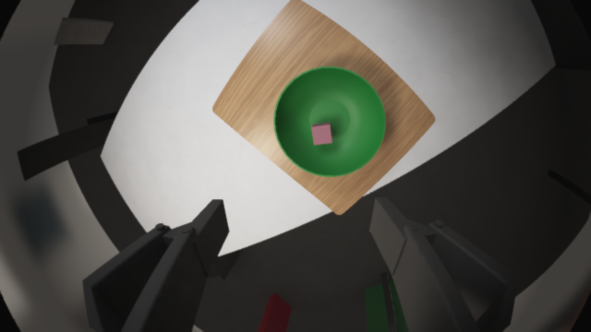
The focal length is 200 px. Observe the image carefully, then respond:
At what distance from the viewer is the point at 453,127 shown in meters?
0.31

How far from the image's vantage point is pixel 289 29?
30.9 centimetres

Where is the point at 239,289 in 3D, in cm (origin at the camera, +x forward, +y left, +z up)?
(194.7, 64.8, -142.9)

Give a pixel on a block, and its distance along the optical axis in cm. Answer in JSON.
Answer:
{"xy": [321, 133], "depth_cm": 33.1}

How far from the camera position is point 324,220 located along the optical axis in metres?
1.41

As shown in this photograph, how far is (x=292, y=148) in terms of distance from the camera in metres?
0.35

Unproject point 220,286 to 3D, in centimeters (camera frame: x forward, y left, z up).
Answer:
(201.7, 92.2, -147.6)

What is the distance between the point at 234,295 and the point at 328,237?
1.58 metres

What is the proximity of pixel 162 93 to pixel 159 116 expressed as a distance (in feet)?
0.20

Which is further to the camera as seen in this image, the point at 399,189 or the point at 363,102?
the point at 399,189

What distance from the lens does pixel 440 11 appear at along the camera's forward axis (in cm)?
23.4

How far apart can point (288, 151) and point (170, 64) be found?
36.3 centimetres

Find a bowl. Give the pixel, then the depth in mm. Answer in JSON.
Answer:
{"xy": [336, 107], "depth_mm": 343}

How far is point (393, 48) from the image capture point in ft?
0.95

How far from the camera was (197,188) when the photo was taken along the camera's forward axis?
47.1 centimetres

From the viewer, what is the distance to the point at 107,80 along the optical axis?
1.35 meters

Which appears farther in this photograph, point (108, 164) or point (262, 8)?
point (108, 164)

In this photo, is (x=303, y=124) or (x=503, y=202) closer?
(x=303, y=124)

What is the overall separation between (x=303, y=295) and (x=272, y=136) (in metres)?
1.99
